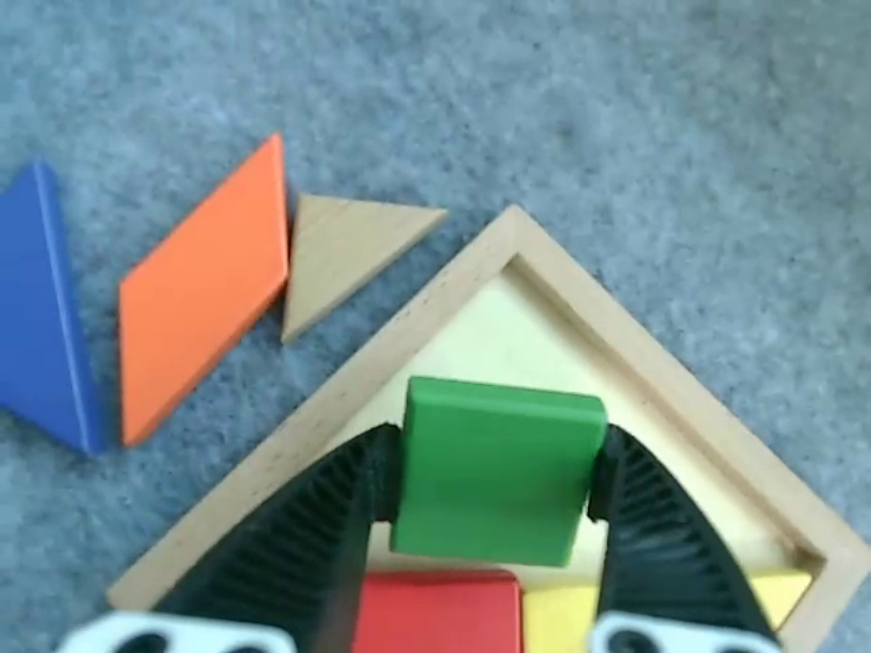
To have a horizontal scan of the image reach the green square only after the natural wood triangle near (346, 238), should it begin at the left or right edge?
Left.
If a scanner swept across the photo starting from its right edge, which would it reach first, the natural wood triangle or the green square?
The green square.
